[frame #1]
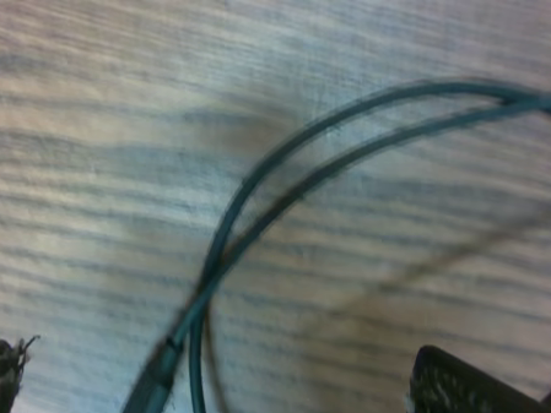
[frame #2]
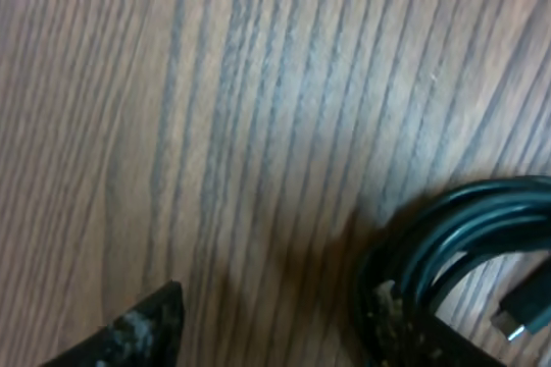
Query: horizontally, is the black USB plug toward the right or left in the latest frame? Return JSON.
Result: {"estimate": "right"}
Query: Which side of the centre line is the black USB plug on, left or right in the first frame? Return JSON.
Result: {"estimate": "left"}
